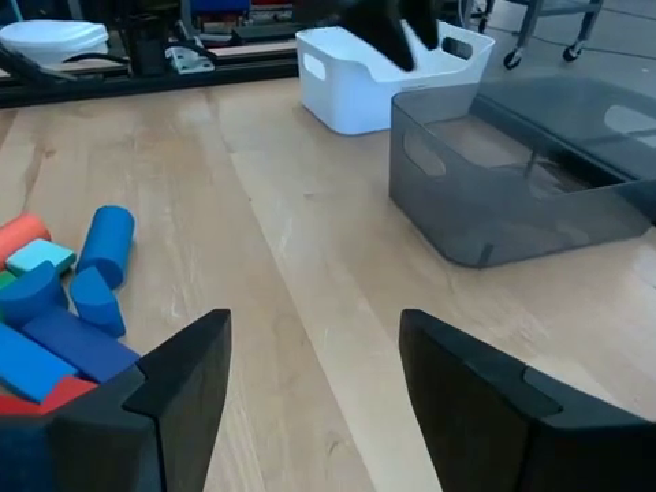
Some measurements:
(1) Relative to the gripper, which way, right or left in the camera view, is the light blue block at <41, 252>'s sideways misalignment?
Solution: left
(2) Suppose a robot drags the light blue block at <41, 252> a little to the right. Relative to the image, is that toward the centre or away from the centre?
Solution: toward the centre
